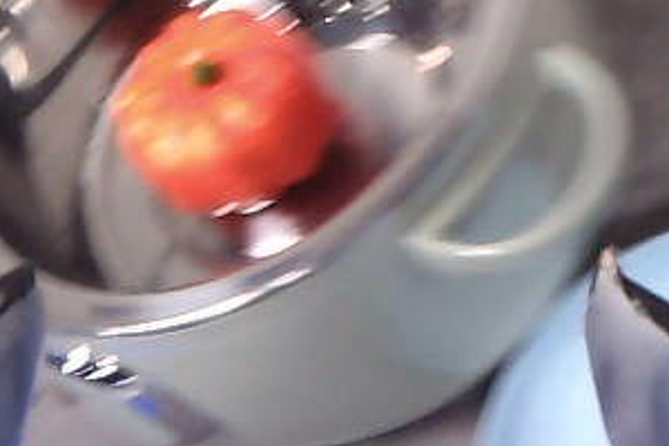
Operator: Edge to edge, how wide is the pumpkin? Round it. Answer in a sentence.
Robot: In reality, the pumpkin is 8 cm wide.
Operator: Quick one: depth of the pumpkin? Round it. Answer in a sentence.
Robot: The estimated depth of the pumpkin from the camera is 35 cm.
